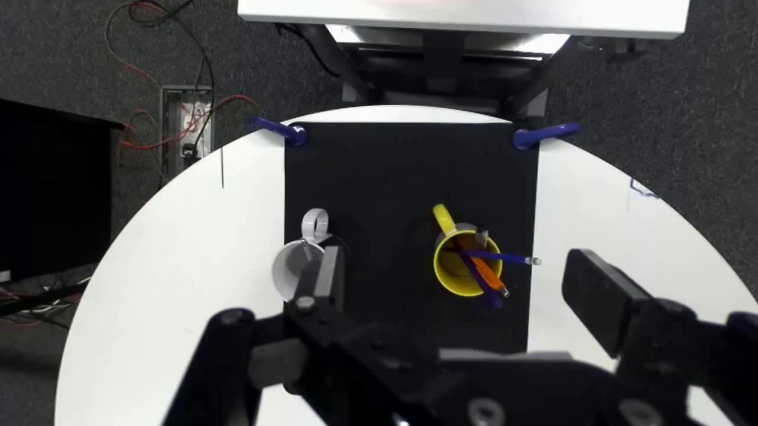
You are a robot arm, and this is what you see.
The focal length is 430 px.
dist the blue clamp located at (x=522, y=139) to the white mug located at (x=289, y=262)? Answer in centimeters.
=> 35.1 centimetres
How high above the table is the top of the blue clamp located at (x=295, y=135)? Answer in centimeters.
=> 3.4 centimetres
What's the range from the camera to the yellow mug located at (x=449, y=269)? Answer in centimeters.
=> 57.1 centimetres
